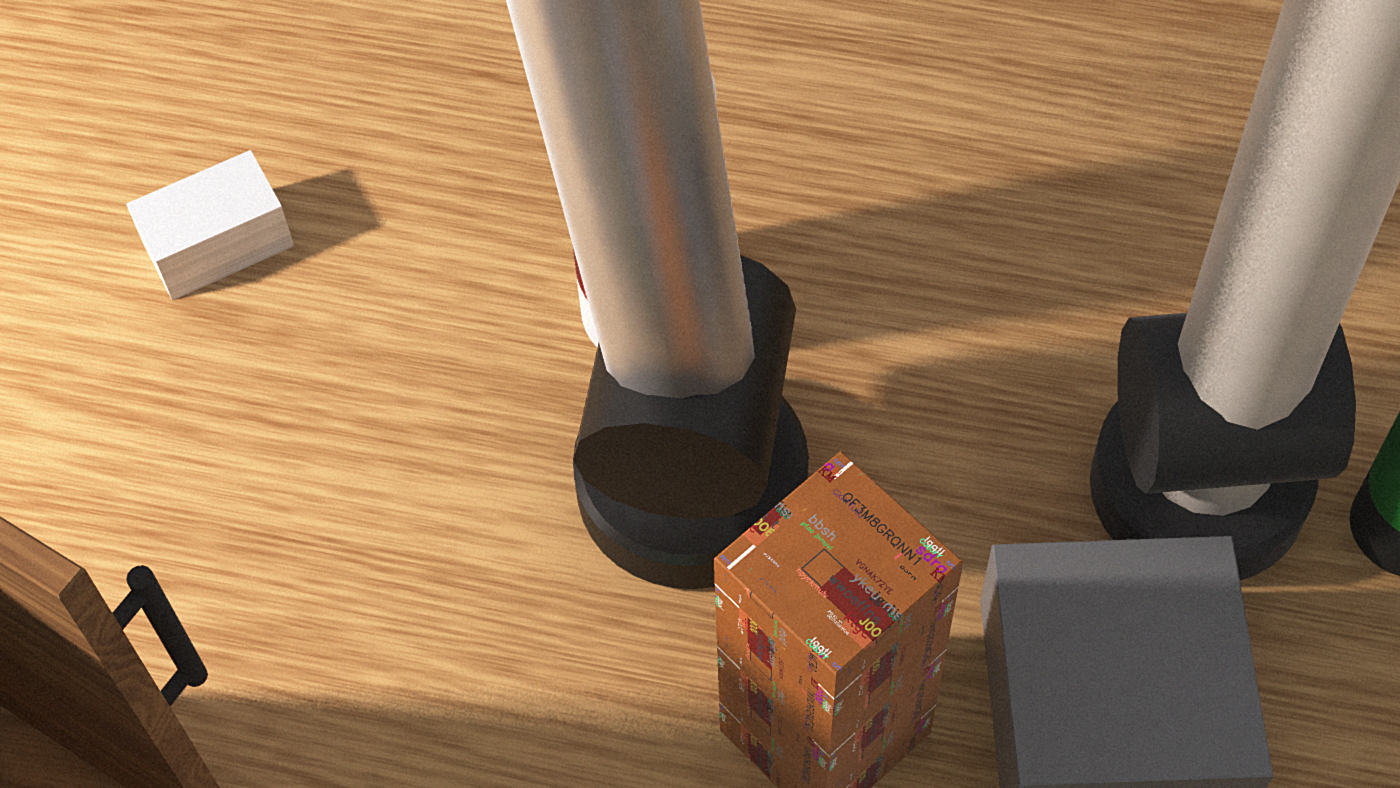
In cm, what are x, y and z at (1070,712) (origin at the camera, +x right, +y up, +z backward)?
(16.8, -14.5, -98.5)

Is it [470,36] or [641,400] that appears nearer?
[641,400]

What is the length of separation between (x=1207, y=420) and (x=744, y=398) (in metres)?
0.212

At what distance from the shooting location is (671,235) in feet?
2.849

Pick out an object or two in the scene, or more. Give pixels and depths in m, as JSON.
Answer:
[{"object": "box", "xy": [1122, 666], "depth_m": 0.996}]

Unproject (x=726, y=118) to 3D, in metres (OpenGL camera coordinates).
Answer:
(0.015, 0.158, -1.239)

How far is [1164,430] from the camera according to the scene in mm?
990

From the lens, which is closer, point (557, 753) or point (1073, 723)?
point (1073, 723)

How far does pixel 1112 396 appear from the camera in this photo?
1142 millimetres

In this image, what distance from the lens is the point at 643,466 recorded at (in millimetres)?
1002

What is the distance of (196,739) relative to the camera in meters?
1.056

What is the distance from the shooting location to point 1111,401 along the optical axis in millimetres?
1140

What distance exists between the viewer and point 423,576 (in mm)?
1097

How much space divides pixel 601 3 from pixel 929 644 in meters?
0.334

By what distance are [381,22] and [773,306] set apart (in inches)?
15.27

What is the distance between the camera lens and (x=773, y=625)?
0.881 meters

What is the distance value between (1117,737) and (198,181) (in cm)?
57.1

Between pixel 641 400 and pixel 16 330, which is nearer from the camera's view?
pixel 641 400
